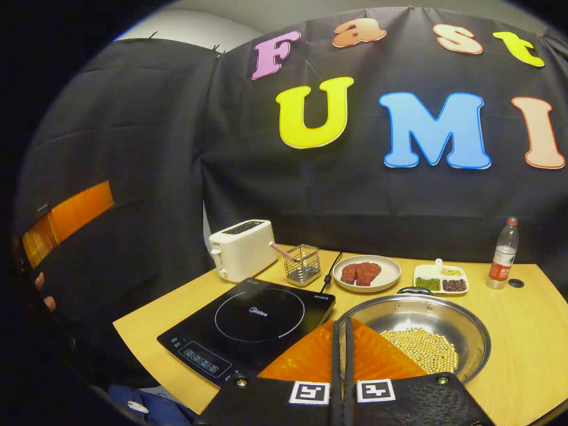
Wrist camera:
distance from camera to the plate located at (366, 274) (millimeters)? Answer: about 575 millimetres
What's the distance from my viewpoint to the divided dish located at (441, 279) (millimeters)? Answer: about 466 millimetres
How far off is the surface at (162, 311) from whoever took this picture (millimeters)? Answer: about 489 millimetres
What distance separates the surface at (231, 144) from the camera (millimeters)? Answer: about 998 millimetres
Of the surface at (406, 159) and the surface at (246, 302), which lies nearer to the camera? Answer: the surface at (246, 302)
How far does the surface at (438, 109) lie from the point of view of this shot (millimeters)? Answer: about 510 millimetres
Is the surface at (377, 289) nearer to the point the photo was taken from than the surface at (434, 188)? True or false? Answer: true
